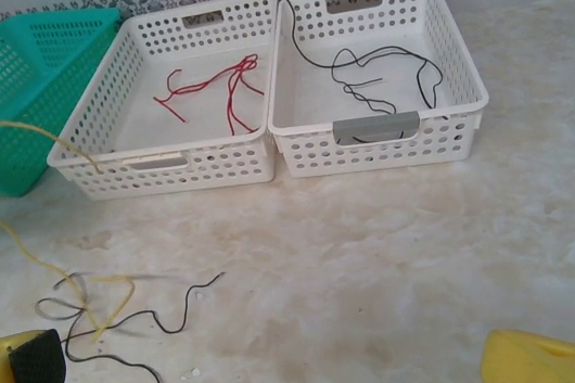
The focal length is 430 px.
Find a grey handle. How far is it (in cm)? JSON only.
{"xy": [367, 128], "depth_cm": 40.3}
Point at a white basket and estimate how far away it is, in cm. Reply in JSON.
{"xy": [302, 115], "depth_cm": 55.1}
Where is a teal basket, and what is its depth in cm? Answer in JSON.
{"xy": [26, 72], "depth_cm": 77.2}
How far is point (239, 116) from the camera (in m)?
0.58
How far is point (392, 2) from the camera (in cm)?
59.7
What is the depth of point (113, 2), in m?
0.73
